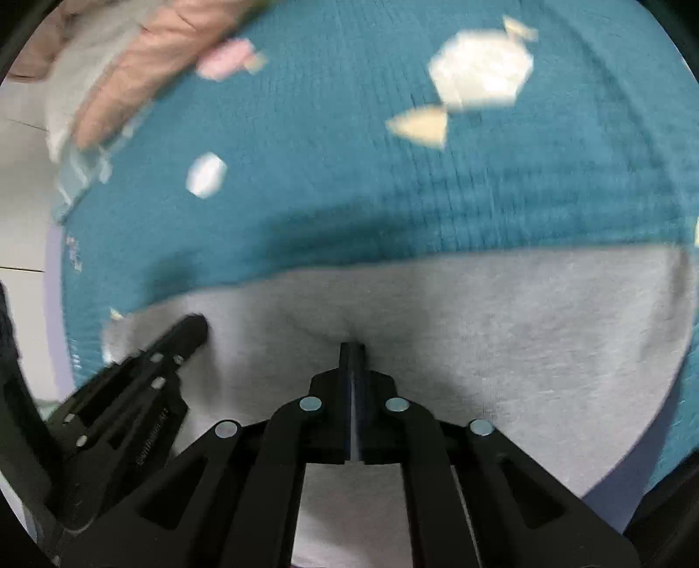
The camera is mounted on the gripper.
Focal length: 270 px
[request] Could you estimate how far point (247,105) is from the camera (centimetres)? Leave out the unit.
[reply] 17.5
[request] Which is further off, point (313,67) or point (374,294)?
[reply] point (313,67)
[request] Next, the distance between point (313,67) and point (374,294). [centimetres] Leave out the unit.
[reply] 17.6
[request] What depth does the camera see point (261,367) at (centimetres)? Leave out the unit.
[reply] 15.1
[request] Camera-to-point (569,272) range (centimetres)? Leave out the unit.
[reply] 9.8
